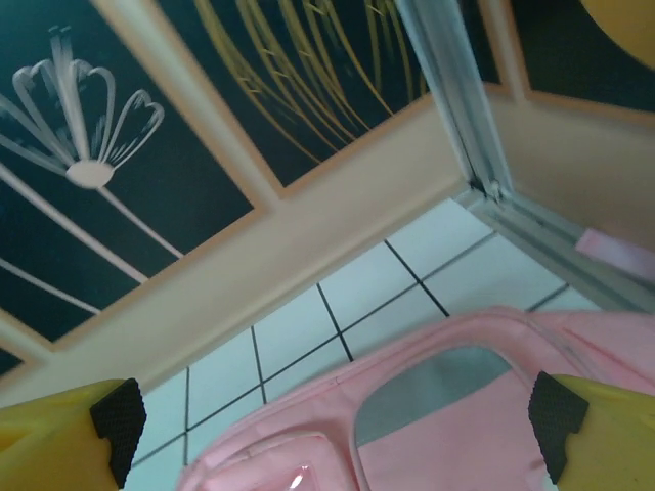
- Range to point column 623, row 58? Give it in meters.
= 0.273
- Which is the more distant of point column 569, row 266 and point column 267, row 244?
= point column 267, row 244
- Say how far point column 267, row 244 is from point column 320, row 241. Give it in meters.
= 0.069
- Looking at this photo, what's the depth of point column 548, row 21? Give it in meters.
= 0.315
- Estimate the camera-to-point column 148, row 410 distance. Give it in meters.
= 0.495
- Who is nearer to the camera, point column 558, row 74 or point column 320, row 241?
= point column 558, row 74
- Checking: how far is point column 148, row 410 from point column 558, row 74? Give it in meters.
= 0.562
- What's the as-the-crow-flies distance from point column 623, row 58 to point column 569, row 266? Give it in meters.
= 0.165
